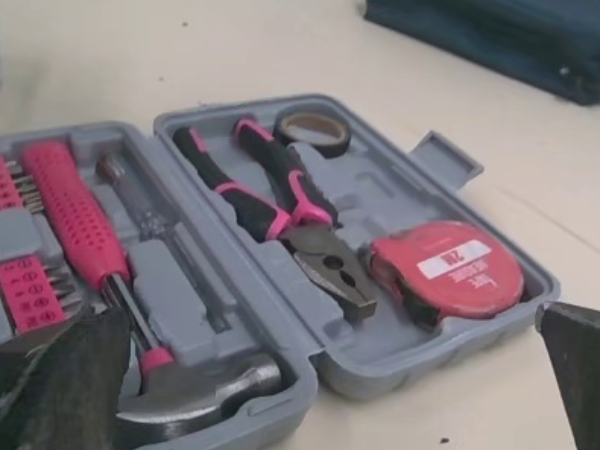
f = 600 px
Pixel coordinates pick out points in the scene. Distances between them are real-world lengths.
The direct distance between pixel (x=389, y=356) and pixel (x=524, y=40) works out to 39 cm.
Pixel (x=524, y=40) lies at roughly 52 cm from the camera.
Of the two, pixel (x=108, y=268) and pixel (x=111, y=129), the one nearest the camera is pixel (x=108, y=268).
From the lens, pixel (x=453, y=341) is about 23 cm away.
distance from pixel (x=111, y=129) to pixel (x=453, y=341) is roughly 20 cm
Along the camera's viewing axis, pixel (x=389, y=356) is 23 cm out.
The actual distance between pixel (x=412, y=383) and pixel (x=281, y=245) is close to 8 cm.
